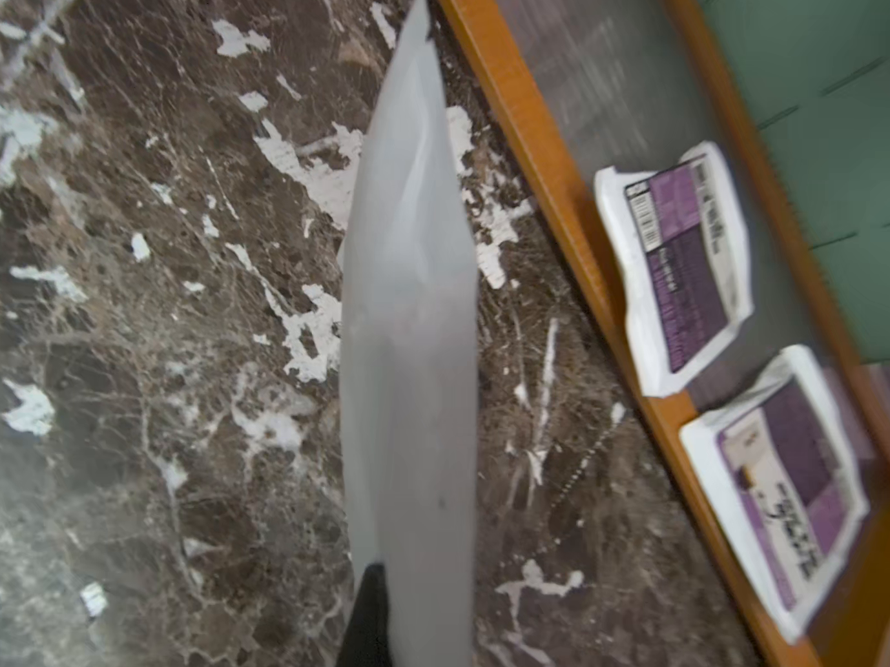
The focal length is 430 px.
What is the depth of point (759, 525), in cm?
20.1
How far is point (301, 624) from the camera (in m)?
0.075
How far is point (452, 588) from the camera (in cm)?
7.7
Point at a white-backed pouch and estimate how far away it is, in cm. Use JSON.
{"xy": [672, 217], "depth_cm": 19.5}
